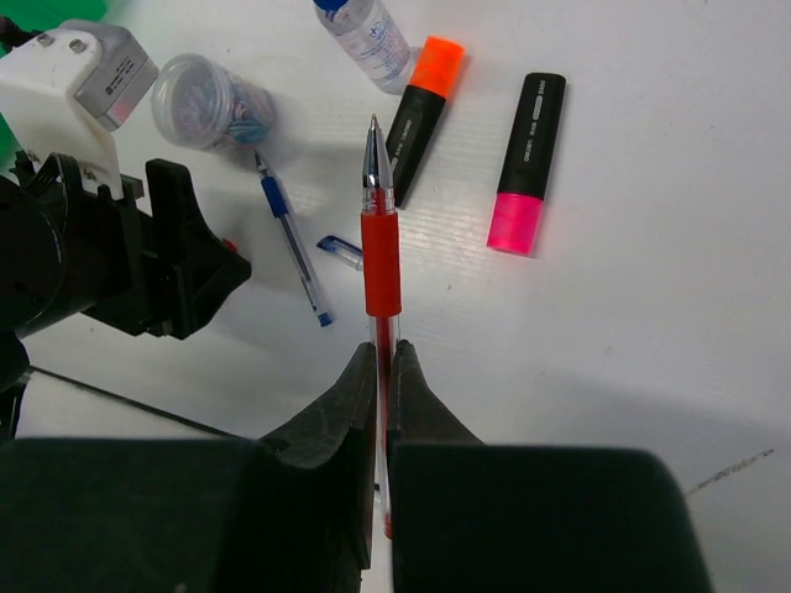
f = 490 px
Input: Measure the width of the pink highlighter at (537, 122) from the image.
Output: 2.5 centimeters
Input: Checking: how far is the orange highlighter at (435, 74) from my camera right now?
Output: 29.2 centimeters
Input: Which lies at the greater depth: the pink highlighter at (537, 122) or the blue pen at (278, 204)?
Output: the blue pen
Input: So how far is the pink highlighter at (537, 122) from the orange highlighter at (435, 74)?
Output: 6.9 centimeters
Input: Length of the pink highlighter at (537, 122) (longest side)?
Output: 10.5 centimeters
